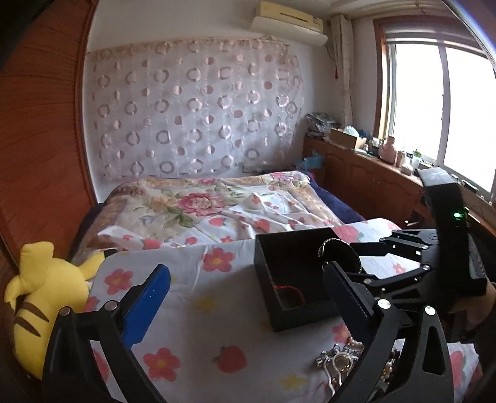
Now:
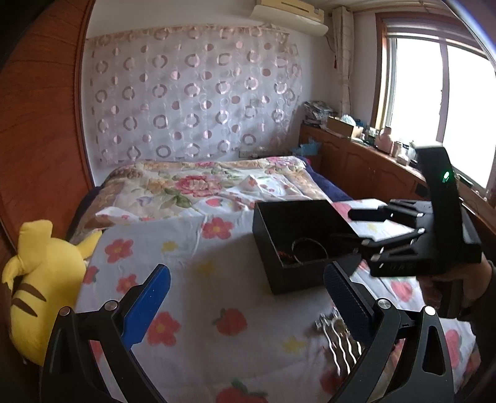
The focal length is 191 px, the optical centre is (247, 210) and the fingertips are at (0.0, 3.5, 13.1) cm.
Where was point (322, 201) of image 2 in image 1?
[324, 230]
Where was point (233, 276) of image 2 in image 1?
[233, 312]
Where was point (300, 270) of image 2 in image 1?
[300, 309]
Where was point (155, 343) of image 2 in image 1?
[156, 378]
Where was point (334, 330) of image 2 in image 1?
[335, 366]
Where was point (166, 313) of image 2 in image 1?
[167, 350]
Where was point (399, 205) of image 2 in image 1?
[403, 236]
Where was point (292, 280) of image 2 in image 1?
[293, 318]
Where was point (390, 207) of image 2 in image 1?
[393, 239]
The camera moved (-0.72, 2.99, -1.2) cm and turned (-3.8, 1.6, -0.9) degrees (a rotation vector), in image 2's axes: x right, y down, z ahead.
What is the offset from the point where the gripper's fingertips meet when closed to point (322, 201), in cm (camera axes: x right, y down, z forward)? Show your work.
In image 1: (324, 230)
Lens distortion: too large to triangulate
Depth ≈ 30.3 cm
Right of the camera ≈ 12.6 cm
Down from the camera ≈ -1.5 cm
Offset = (right, down, depth) - fingertips = (12.6, -1.5, 30.3) - (0.0, 3.5, 13.1) = (12.6, -5.0, 17.2) cm
Between the fingers? no
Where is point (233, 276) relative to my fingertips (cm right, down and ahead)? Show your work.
In image 1: (233, 312)
Lens distortion: too large to triangulate
Depth ≈ 23.8 cm
Right of the camera ≈ -1.8 cm
Down from the camera ≈ 8.6 cm
Offset = (right, down, depth) - fingertips = (-1.8, 8.6, 23.8) - (0.0, 3.5, 13.1) = (-1.8, 5.1, 10.7) cm
Between the fingers? no
